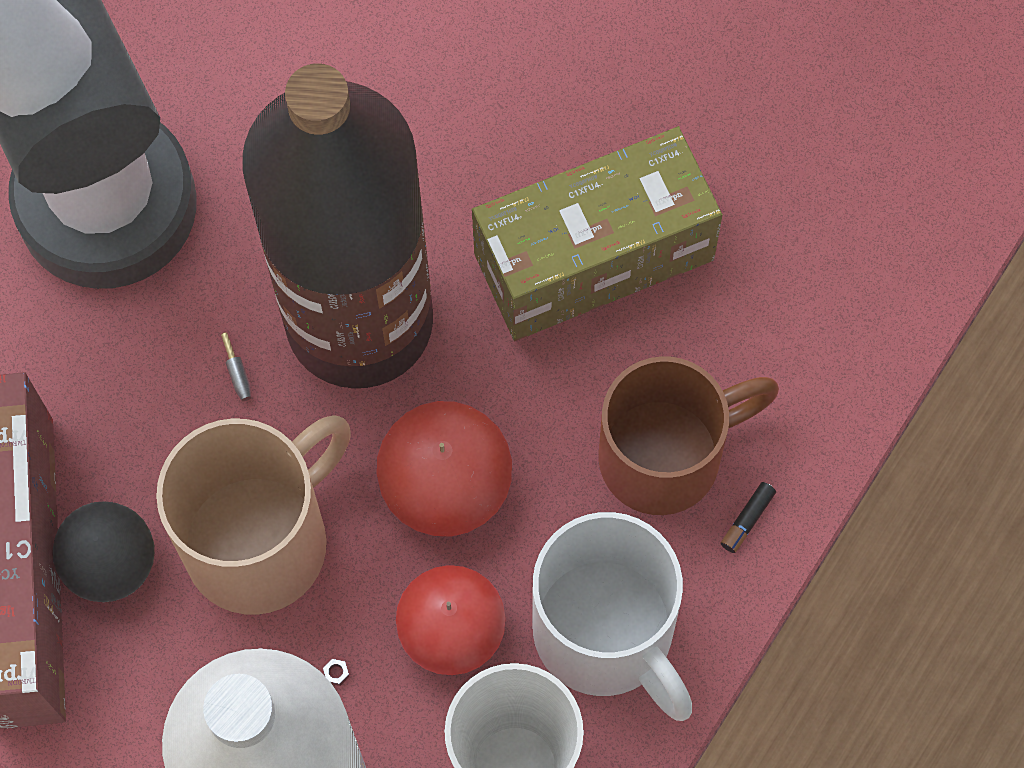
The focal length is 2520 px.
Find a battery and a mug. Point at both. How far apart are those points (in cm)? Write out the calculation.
Battery: at (748, 517), depth ≈ 144.0 cm
Mug: at (249, 510), depth ≈ 145.0 cm
Difference in the image plane ≈ 28.6 cm
Depth difference = 145.0 - 144.0 = 1.0 cm
Straight-line distance = sqrt(difference in the image plane^2 + depth difference^2) = sqrt(28.6^2 + 1.0^2) = 28.6 cm
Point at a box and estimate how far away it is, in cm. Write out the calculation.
Pixel: (596, 233)
Edge pixels: (485, 278), (708, 187)
Size in the image = sqrt((708 - 485)^2 + (278 - 187)^2) = 241 px
Actual size ≈ 14.0 cm
Depth = focal length * actual size / size in the image = 2520 * 14.0 / 241 = 146.4 cm
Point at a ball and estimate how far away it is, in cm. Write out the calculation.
Pixel: (103, 551)
Edge pixels: (67, 587), (138, 516)
Size in the image = sqrt((138 - 67)^2 + (587 - 516)^2) = 100 px
Actual size ≈ 5.6 cm
Depth = focal length * actual size / size in the image = 2520 * 5.6 / 100 = 141.1 cm
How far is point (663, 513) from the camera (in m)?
1.448
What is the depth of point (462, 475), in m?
1.389
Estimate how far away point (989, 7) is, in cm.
155.4
